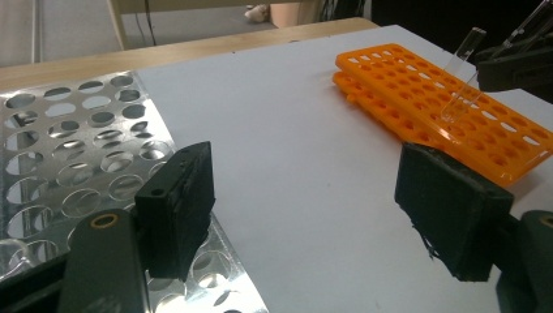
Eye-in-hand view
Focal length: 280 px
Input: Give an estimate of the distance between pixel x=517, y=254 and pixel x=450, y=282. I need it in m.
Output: 0.202 meters
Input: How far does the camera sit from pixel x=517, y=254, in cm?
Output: 6.2 centimeters
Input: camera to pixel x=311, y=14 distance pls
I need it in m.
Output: 1.719 meters
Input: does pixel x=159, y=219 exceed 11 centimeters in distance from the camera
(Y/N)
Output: N
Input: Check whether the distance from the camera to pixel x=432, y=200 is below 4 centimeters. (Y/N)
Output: N
